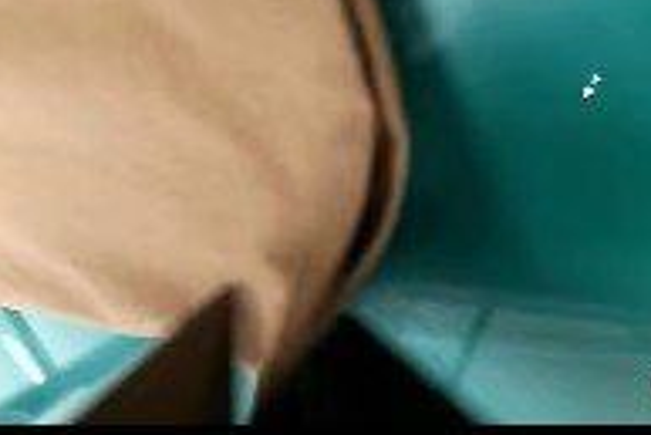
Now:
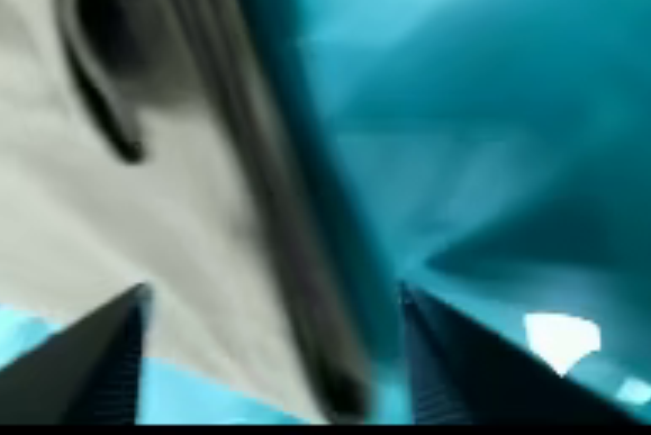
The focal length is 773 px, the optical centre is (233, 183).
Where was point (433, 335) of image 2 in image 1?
on the gripper
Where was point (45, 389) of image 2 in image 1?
on the gripper
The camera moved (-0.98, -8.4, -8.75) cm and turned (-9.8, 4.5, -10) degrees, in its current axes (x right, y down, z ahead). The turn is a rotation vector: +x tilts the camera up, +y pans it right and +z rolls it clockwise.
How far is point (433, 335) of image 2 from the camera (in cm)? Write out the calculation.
In image 1: it moves with the camera, so can't triangulate
Estimated depth ≈ 14.6 cm
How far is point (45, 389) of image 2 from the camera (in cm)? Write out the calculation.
In image 1: it moves with the camera, so can't triangulate
Estimated depth ≈ 11.1 cm
